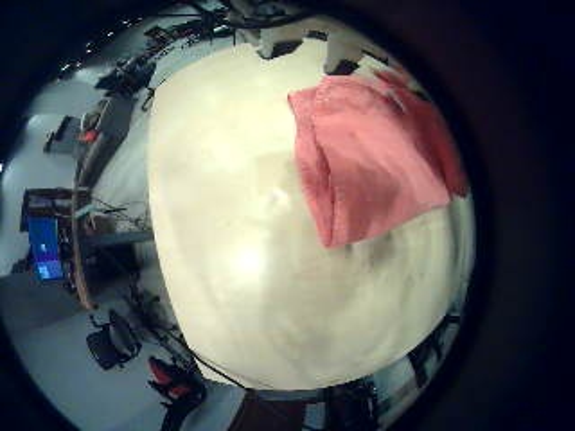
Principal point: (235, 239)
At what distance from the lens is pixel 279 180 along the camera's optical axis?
0.433 ft

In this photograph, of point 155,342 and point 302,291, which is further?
point 155,342

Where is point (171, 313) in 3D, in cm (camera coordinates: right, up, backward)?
(-70.0, -82.5, -128.5)

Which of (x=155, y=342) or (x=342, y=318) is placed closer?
(x=342, y=318)

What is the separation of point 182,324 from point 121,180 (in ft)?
7.520

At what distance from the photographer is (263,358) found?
0.515ft

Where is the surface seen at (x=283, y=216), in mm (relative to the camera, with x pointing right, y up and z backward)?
(50, 24, -135)

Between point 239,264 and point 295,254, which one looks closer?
point 295,254

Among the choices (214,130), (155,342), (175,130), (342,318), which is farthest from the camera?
(155,342)

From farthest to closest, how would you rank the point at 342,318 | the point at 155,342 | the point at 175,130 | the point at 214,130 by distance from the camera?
the point at 155,342, the point at 175,130, the point at 214,130, the point at 342,318

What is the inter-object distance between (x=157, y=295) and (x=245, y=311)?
159.0 cm

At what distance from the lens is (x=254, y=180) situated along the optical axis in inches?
5.59

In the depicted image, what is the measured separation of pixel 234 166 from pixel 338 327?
0.236m

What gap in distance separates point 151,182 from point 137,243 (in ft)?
5.111

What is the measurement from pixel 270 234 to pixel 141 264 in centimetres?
174.5

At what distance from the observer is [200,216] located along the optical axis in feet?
0.560

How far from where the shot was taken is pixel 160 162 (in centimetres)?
19.3

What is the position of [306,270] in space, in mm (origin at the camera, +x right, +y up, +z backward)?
(76, -33, -130)

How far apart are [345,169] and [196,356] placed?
0.360 m

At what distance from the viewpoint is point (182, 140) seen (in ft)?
0.570

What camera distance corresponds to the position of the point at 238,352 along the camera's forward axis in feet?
0.563

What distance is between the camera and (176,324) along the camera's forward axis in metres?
1.275

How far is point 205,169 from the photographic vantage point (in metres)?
0.163
